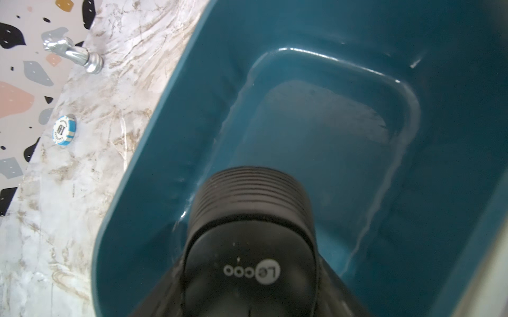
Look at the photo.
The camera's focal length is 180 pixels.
Measured sideways from the fingers, the position of the teal bin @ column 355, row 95 is 7.8 centimeters to the right.
The z-distance from the camera to the teal bin is 13.4 centimeters.
To point straight at the teal bin, the robot's hand shifts in its camera picture up.
